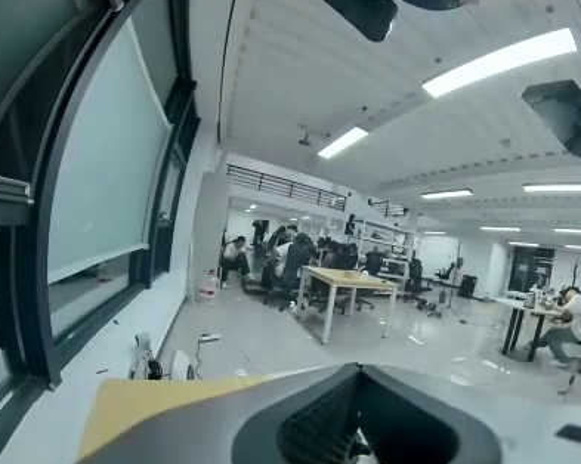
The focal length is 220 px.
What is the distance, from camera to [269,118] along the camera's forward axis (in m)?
3.504

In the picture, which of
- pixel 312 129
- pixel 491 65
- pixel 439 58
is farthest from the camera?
pixel 312 129

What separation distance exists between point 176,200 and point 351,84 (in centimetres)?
267.3

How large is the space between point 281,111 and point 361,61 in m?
1.540

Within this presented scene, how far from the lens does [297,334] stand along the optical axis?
2.559 m

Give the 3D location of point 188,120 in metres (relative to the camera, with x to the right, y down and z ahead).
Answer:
(-1.446, -1.520, 2.998)

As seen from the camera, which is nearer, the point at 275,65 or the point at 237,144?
the point at 275,65

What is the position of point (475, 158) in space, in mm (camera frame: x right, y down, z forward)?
(2809, -1271, 2693)

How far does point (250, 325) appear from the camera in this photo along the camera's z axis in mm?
2664

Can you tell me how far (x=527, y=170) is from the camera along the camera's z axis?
6.749 ft

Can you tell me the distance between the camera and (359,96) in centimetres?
243.7

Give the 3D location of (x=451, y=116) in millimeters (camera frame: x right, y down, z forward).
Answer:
(1812, -1473, 2084)

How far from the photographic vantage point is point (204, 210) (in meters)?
3.280

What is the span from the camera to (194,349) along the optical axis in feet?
6.343

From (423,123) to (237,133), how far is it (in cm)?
322.8

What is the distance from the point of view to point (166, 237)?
3133 millimetres

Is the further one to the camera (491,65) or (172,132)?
(172,132)

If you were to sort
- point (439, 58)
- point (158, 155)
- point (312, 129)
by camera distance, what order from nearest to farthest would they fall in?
point (439, 58)
point (158, 155)
point (312, 129)

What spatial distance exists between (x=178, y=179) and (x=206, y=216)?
25.61 inches

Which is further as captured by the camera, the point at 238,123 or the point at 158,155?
the point at 238,123

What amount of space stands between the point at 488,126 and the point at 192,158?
13.061 feet

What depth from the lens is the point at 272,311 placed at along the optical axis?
10.951 ft

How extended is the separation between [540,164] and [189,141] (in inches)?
198.32
